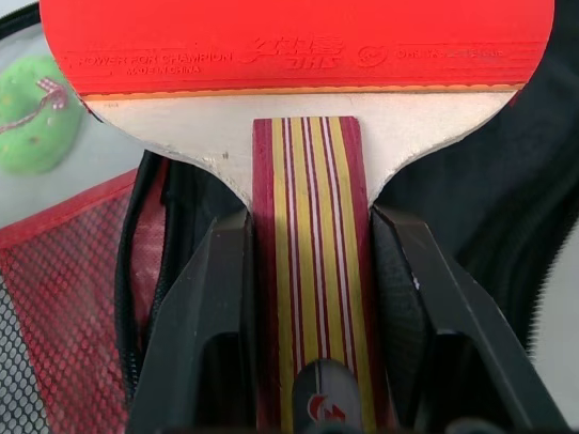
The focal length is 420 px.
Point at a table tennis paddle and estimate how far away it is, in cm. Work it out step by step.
Pixel: (190, 30)
Endpoints: (59, 65), (536, 65)
Size in the image = 536 - 59 = 477 px
Real size ~ 12.5 cm
Depth = focal length * real size / size in the image = 420 * 12.5 / 477 = 11.0 cm
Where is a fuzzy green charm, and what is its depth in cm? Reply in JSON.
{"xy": [33, 107], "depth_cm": 22.9}
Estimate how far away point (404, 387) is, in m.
0.065
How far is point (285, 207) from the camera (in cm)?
8.5
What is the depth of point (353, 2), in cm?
11.0
